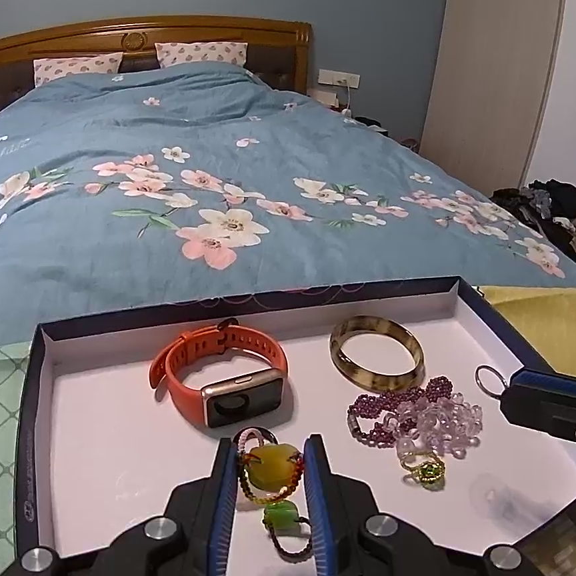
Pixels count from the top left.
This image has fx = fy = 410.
Operator: Please work out how wide the orange smartwatch at (243, 397) is.
Robot: 2.6 inches
Operator: Do you think the blue floral duvet at (103, 220) or the orange smartwatch at (243, 397) is closer to the camera?
Robot: the orange smartwatch
